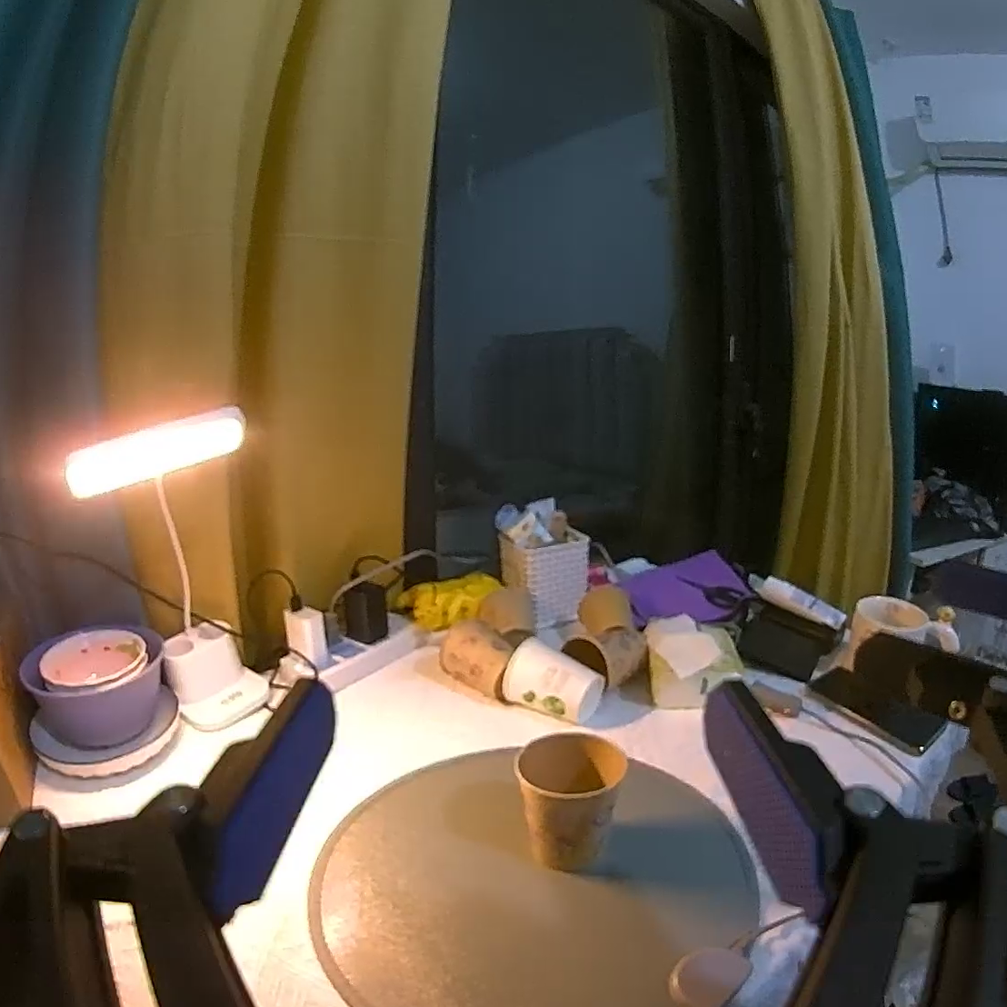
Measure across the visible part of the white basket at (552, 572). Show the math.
Physical span ≈ 11.1 cm
Edges: (544, 546), (550, 625)
Apparent span = √((550 - 544)² + (625 - 546)²) = 79 px
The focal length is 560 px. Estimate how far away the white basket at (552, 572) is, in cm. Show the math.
Distance = focal length × physical span / apparent span = 560 × 11.1 / 79 = 78.7 cm
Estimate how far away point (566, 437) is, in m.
1.027
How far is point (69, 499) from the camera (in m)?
0.435
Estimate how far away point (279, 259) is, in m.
0.492
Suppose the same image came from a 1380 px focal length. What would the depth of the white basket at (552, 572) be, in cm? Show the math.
Distance = focal length × physical span / apparent span = 1380 × 11.1 / 79 = 193.9 cm
